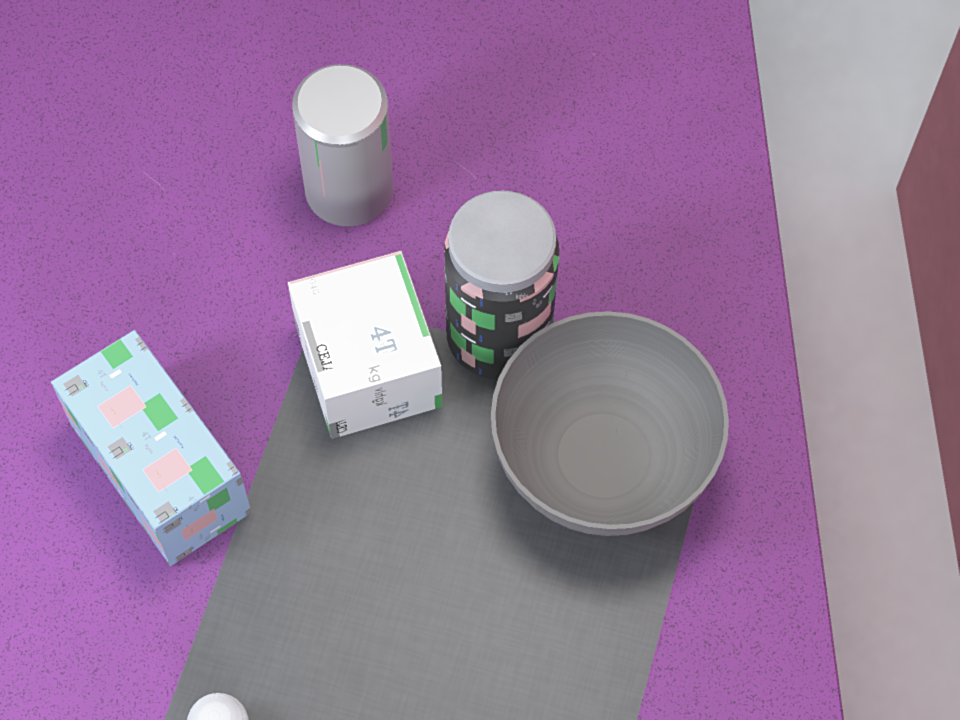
<question>For this image, determine the depth of the box at (x=366, y=344). Use m. No need to be exact. Leave out the unit.</question>
<answer>1.3</answer>
<question>I'd like the distance from the camera to the jar at (x=498, y=278). Use m. No need to be exact. Leave out the unit.</question>
<answer>1.2</answer>
<question>Find the depth of point (x=401, y=392). Use m. No need to be exact. Leave out the unit.</question>
<answer>1.3</answer>
<question>What's the distance to point (x=264, y=669) from the camera position (m)? No need to be exact. Leave out the unit.</question>
<answer>1.3</answer>
